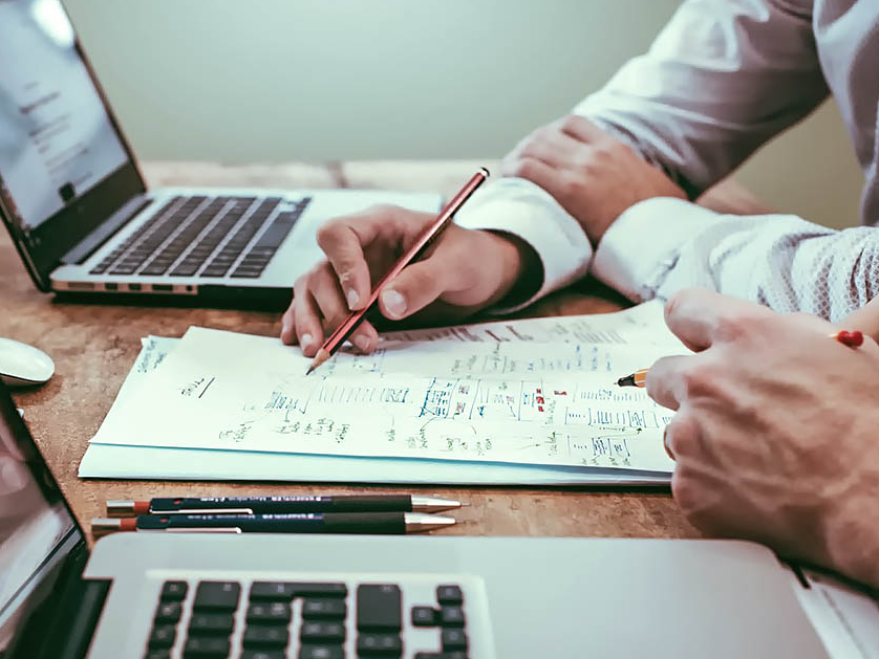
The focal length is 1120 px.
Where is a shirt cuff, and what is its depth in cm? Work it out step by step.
Position in the image: (531, 229)
Edges: (485, 184), (578, 279)
Size in the image = sqrt((578 - 485)^2 + (279 - 184)^2) = 133 px
Actual size: about 7.8 cm
Distance from the camera = focal length * actual size / size in the image = 1120 * 7.8 / 133 = 65.7 cm
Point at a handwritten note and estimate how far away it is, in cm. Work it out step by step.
Position in the image: (402, 403)
Edges: (125, 393), (668, 413)
Size in the image = sqrt((668 - 125)^2 + (413 - 393)^2) = 543 px
Actual size: about 24.7 cm
Distance from the camera = focal length * actual size / size in the image = 1120 * 24.7 / 543 = 50.9 cm
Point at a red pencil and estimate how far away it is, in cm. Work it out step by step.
Position in the image: (398, 266)
Edges: (307, 372), (486, 171)
Size in the image = sqrt((486 - 307)^2 + (372 - 171)^2) = 269 px
Actual size: about 14.0 cm
Distance from the camera = focal length * actual size / size in the image = 1120 * 14.0 / 269 = 58.3 cm
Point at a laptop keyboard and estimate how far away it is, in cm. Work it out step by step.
Position in the image: (205, 238)
Edges: (91, 270), (305, 207)
Size in the image = sqrt((305 - 91)^2 + (270 - 207)^2) = 223 px
Actual size: about 14.0 cm
Distance from the camera = focal length * actual size / size in the image = 1120 * 14.0 / 223 = 70.3 cm
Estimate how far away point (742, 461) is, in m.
0.425
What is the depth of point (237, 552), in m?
0.404
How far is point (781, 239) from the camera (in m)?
0.591
